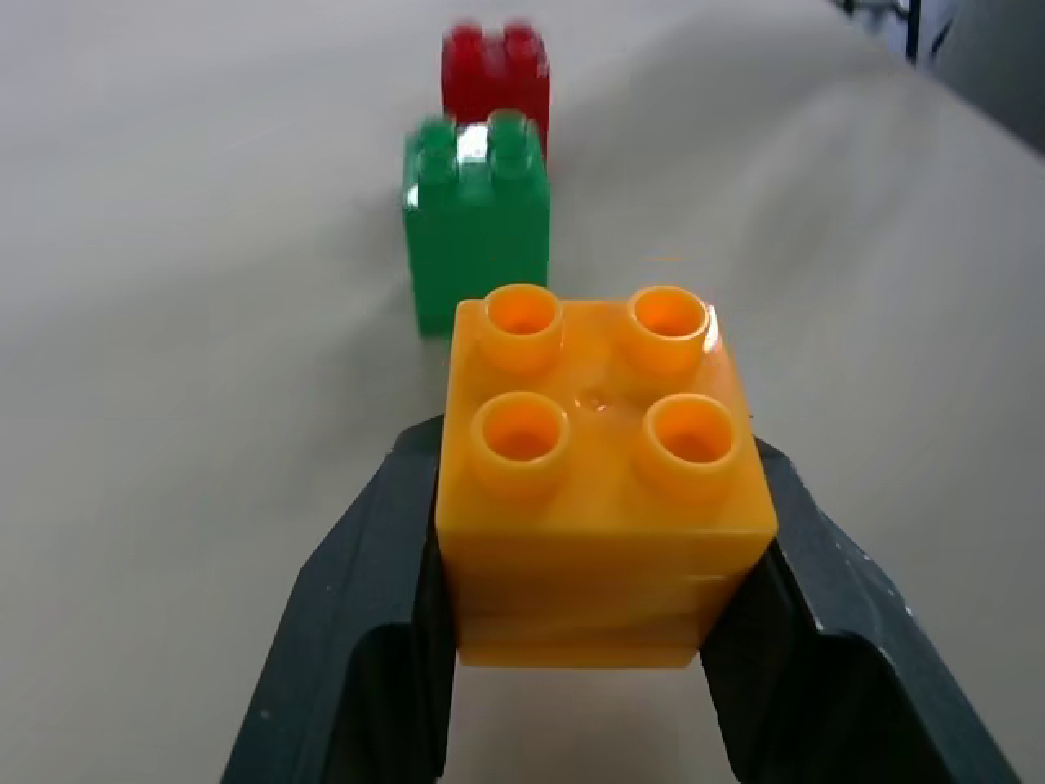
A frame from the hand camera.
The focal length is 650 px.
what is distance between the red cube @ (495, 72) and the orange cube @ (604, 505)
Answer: 17.0 cm.
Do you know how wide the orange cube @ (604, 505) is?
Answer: 3.4 cm.
